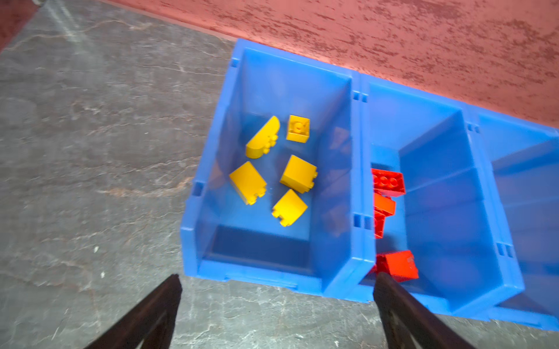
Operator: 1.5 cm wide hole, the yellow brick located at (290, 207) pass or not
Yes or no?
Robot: No
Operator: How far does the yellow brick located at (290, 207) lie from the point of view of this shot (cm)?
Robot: Depth: 25.5 cm.
